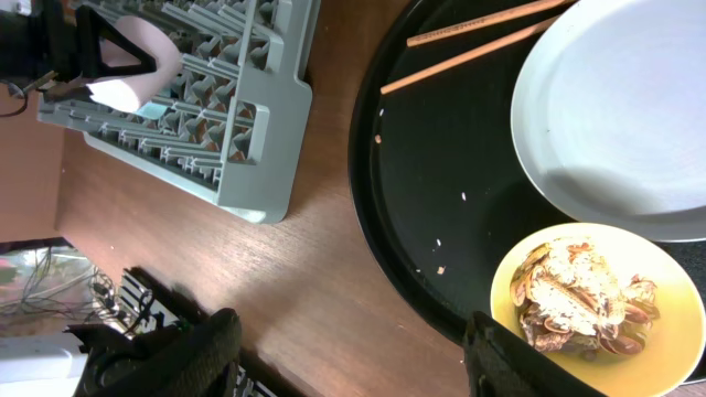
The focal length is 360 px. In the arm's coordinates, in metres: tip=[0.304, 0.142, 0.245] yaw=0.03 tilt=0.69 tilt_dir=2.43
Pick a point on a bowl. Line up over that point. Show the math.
Bowl: pixel (645, 374)
Where the gripper would land: (500, 242)
Error right in the picture ≈ 0.095 m
Error up in the picture ≈ -0.079 m
Picture right, in the arm's axes = (cos(yaw), sin(yaw)) = (cos(0.03), sin(0.03)) = (1.000, 0.030)
Picture up, in the arm's axes = (-sin(yaw), cos(yaw)) = (-0.030, 1.000)
Move = error right * picture right + error up * picture up = 0.095 * (1.000, 0.030) + (-0.079) * (-0.030, 1.000) = (0.097, -0.076) m
New position = tip + move = (0.304, 0.142) + (0.097, -0.076) = (0.401, 0.066) m
Length of the move = sqrt(0.097^2 + (-0.076)^2) = 0.123 m
Lined up to begin with (within 0.02 m)? 0.123 >= 0.02, so no
